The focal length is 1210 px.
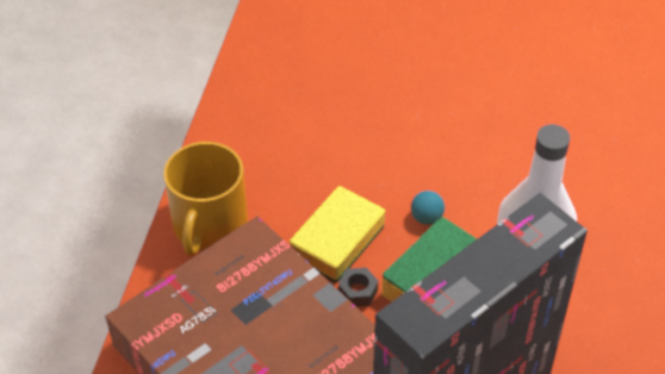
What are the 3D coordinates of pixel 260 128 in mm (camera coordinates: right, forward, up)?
(-89, 1502, 73)

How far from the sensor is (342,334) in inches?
48.65

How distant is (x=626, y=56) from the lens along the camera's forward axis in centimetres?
158.2

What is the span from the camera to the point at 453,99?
153.3cm

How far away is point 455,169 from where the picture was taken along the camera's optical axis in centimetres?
145.7

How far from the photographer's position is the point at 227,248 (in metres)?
1.308

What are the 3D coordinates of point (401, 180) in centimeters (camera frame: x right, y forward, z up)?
(8.2, 144.6, 0.8)

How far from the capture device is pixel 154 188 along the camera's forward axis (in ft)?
8.241

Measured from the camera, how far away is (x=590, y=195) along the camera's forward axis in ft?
4.687

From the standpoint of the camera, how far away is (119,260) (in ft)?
7.853

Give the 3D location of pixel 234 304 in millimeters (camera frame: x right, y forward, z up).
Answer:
(-102, 1261, -122)

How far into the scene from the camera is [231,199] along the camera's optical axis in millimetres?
1332
